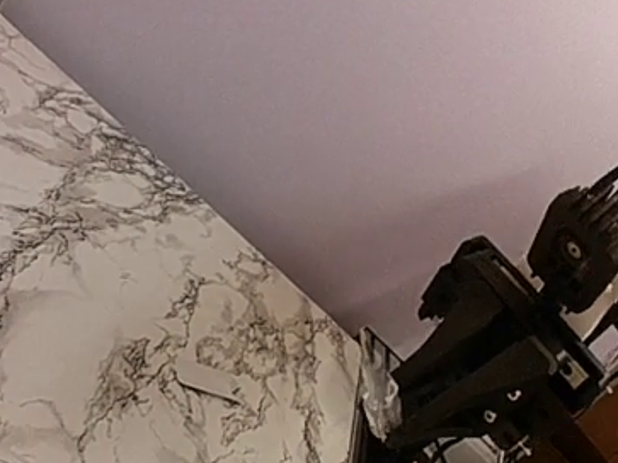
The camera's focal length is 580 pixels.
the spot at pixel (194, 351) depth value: 46.2 cm
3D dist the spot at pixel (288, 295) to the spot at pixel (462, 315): 44.4 cm
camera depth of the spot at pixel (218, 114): 72.2 cm
